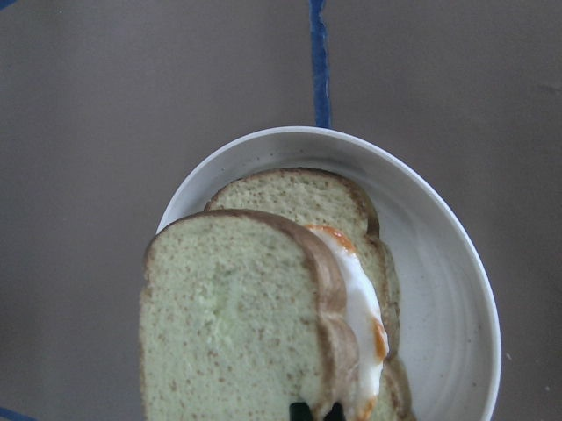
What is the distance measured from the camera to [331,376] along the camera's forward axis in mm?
138

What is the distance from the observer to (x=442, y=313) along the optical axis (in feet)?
0.64

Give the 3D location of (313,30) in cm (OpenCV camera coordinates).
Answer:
(1.8, -10.1, 22.8)

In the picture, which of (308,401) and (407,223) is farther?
(407,223)

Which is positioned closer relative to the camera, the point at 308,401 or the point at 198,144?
the point at 308,401

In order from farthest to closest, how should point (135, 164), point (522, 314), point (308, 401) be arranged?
point (135, 164) → point (522, 314) → point (308, 401)

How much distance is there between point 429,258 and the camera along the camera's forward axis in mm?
198

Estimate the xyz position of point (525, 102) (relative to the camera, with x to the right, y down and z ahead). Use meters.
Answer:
(0.108, -0.048, 0.180)

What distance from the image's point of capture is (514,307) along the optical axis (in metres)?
0.18

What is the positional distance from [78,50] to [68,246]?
0.525ft

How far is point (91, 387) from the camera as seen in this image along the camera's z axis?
32.5 cm

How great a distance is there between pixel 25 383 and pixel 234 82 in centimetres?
33.7

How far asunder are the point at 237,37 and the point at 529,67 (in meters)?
0.16

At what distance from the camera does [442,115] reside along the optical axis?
196 millimetres

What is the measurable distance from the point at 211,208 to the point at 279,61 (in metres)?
0.10

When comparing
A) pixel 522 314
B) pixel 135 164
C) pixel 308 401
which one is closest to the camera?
pixel 308 401

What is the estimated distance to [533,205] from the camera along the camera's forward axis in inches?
7.04

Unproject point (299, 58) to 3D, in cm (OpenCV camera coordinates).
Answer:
(1.0, -8.6, 23.2)

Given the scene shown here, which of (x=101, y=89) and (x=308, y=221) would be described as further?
(x=101, y=89)

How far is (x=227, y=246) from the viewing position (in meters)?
0.16

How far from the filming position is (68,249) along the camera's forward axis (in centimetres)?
33.8

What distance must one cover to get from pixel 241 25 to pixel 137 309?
8.26 inches

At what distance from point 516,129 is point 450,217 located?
0.05 meters
